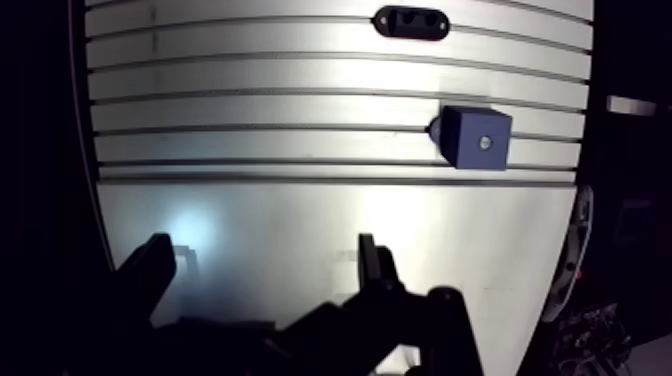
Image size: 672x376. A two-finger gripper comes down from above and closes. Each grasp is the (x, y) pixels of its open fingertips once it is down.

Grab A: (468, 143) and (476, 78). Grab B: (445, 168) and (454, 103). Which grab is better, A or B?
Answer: B

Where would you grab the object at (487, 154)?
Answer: [[449, 169], [462, 105]]

